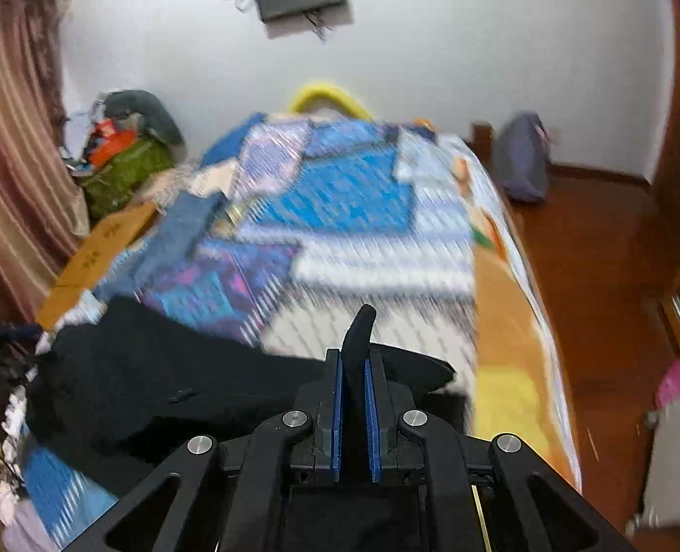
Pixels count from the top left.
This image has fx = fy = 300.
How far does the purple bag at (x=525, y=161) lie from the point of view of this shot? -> 45.9 in.
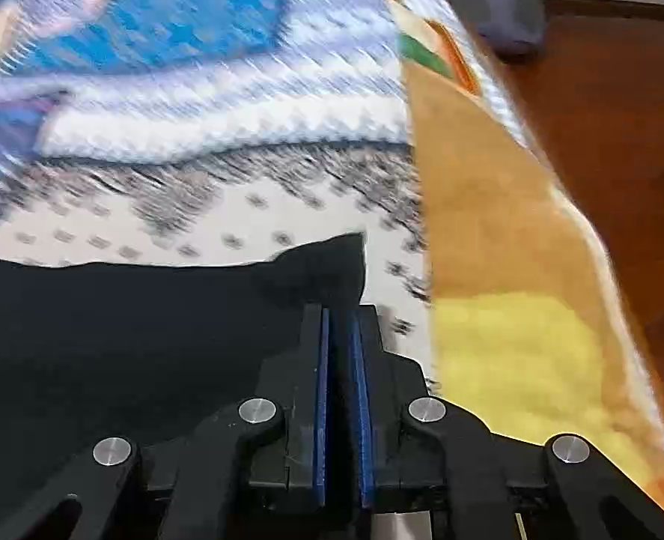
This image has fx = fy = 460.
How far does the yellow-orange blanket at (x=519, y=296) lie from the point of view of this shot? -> 8.0 in.
